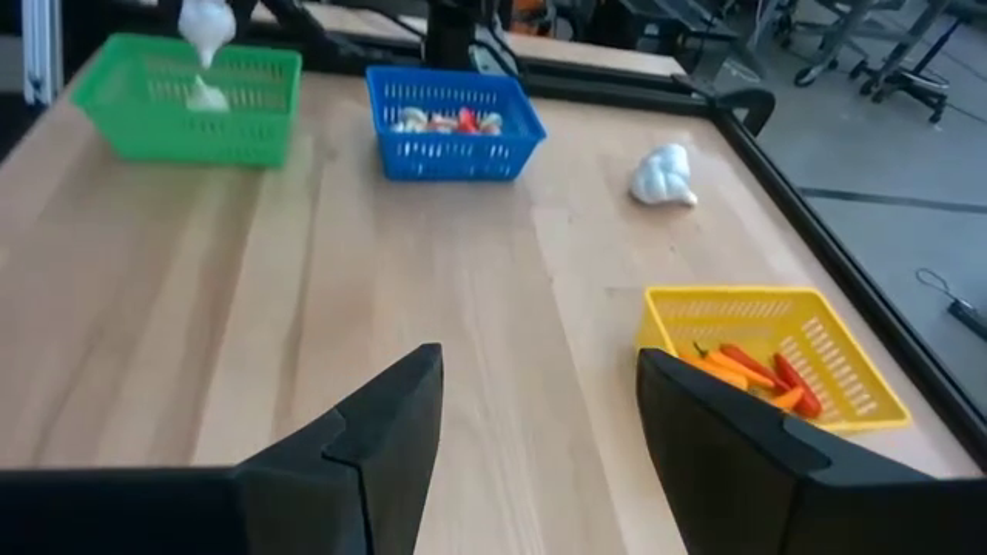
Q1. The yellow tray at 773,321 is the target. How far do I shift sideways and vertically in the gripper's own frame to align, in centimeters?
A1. 20.7cm right / 11.1cm down

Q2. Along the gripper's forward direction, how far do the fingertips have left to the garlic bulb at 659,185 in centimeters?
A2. Approximately 39.0cm

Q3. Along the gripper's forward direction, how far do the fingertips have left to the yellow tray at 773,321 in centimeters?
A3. Approximately 25.9cm

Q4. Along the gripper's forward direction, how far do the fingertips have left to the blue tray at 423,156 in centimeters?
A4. Approximately 35.3cm

